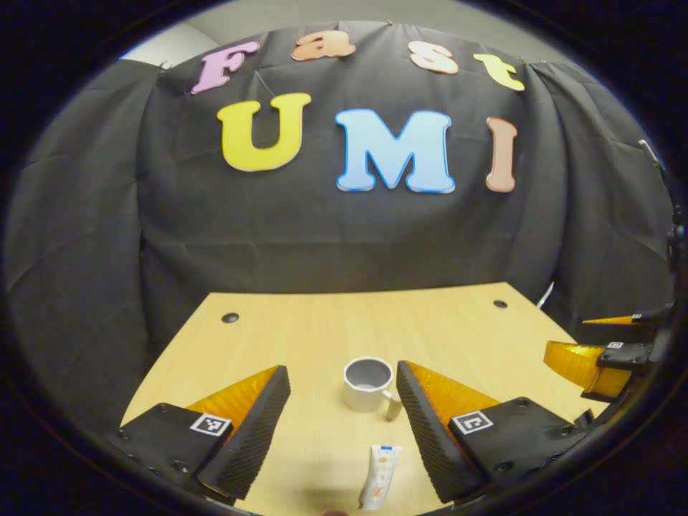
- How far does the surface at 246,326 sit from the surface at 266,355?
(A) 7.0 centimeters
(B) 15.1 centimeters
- (B) 15.1 centimeters
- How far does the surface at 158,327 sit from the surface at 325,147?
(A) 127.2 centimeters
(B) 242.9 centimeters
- (A) 127.2 centimeters
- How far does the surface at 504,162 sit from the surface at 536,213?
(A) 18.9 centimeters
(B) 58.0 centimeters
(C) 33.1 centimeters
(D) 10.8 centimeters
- (C) 33.1 centimeters
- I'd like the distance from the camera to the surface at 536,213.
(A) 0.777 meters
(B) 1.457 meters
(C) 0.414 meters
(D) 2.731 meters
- (A) 0.777 meters
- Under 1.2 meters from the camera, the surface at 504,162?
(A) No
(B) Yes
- (B) Yes
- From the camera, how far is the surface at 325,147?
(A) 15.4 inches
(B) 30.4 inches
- (B) 30.4 inches
